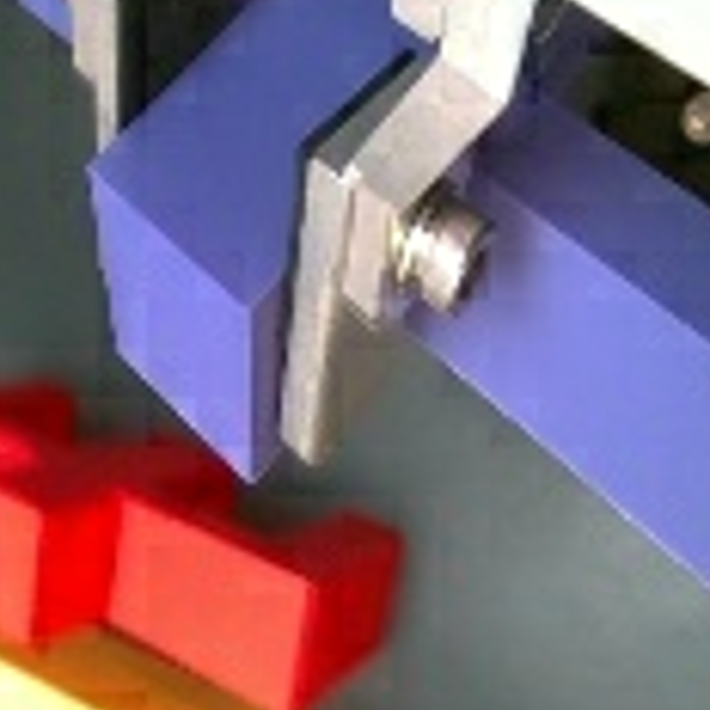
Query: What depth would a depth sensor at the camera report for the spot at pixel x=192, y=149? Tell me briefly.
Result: Roughly 13.8 cm from the viewpoint.
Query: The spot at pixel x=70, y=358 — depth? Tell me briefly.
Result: Somewhere near 36.0 cm.
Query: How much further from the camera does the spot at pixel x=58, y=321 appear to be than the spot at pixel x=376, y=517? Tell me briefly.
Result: Estimated 4.8 cm.
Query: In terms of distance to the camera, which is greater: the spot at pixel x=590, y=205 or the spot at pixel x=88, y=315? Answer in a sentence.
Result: The spot at pixel x=88, y=315 sits farther back.
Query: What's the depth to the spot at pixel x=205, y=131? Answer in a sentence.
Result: It's 14.0 cm away.
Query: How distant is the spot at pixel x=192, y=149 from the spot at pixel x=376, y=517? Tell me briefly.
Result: Around 18.8 cm.
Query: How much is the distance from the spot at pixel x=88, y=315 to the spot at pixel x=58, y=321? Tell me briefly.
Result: Best guess: 1.6 cm.
